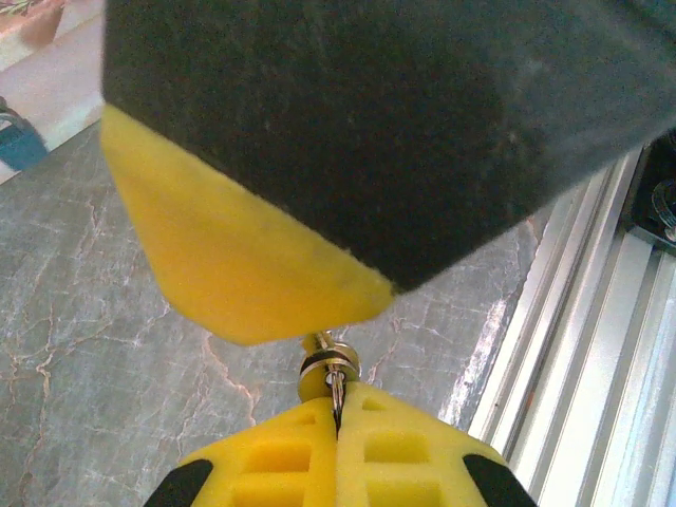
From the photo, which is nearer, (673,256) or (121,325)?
(121,325)

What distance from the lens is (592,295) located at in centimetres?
28.9

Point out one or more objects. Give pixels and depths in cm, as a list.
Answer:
- key (330, 368): 9.6 cm

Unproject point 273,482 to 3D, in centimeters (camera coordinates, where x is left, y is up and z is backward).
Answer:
(0.9, -3.3, -6.0)

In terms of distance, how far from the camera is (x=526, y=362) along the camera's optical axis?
0.880 feet

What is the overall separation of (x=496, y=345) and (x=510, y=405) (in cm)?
3.7

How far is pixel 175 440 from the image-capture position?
0.235 m

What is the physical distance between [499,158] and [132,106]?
0.033m

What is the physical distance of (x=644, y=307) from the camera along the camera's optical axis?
289 millimetres

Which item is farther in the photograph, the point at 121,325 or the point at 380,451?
the point at 121,325

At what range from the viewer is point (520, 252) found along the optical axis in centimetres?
29.4

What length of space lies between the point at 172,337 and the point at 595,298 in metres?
0.285

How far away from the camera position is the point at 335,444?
2.70 inches

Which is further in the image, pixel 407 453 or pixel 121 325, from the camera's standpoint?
pixel 121 325

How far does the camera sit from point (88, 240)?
0.876ft

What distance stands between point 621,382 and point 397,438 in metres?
0.275

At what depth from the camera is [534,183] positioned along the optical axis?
1.43 inches

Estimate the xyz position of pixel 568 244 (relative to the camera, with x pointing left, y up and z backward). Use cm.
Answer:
(-17.2, 0.7, -30.1)
